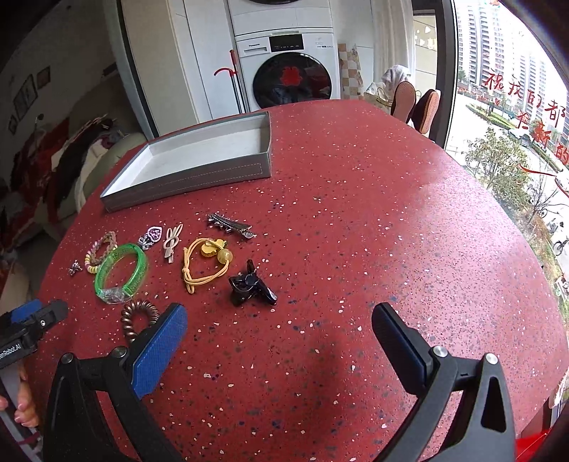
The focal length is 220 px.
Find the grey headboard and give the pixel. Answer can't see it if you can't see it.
can't see it

